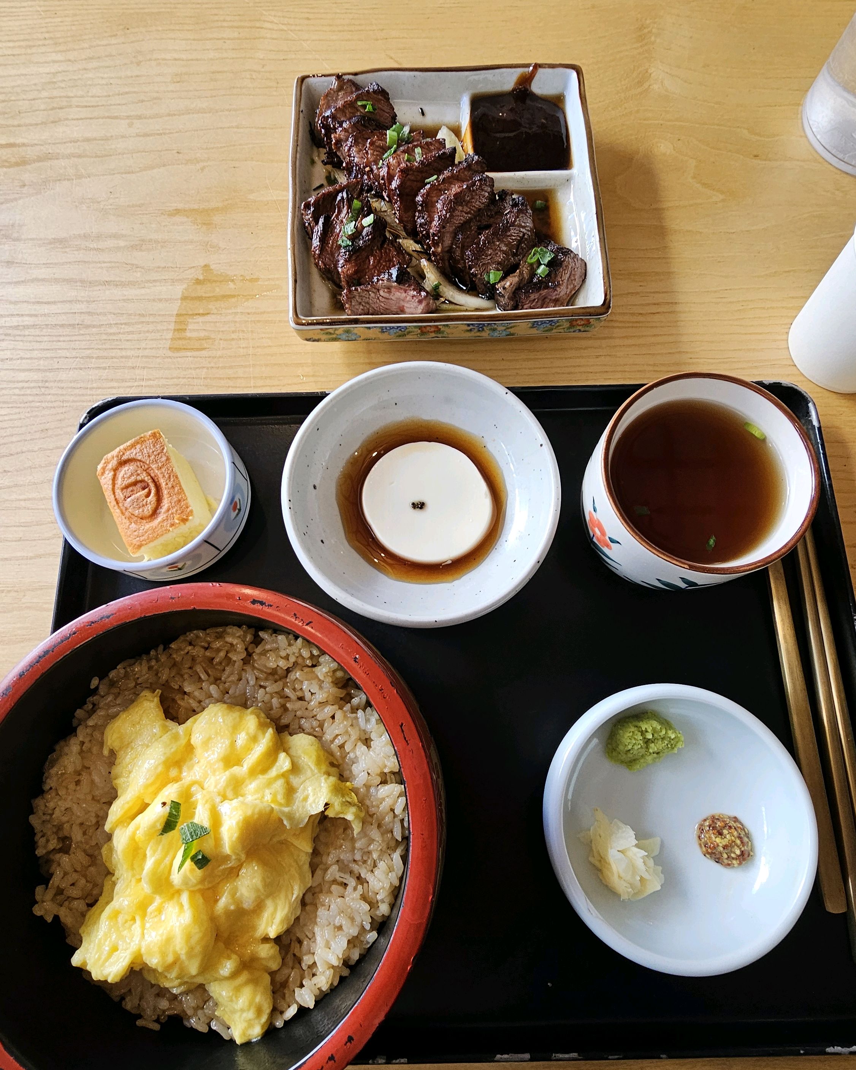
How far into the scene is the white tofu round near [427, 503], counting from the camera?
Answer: About 36.5cm.
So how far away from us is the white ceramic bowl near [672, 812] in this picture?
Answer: About 32.8cm.
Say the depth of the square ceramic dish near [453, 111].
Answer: About 43.5cm.
